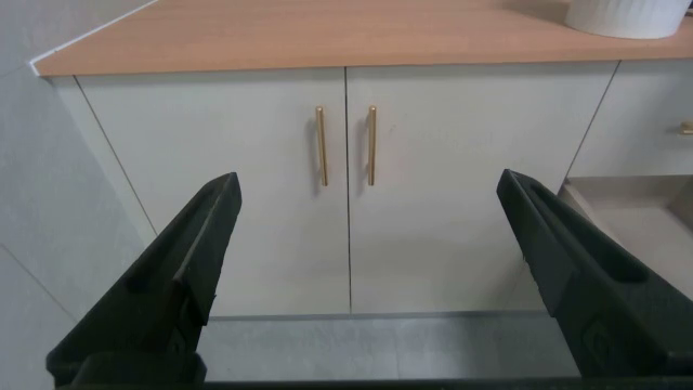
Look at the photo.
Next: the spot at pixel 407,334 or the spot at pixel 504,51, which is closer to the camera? spot at pixel 504,51
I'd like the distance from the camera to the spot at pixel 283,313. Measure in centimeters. 93.0
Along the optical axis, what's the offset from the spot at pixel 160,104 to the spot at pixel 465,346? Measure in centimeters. 42.9
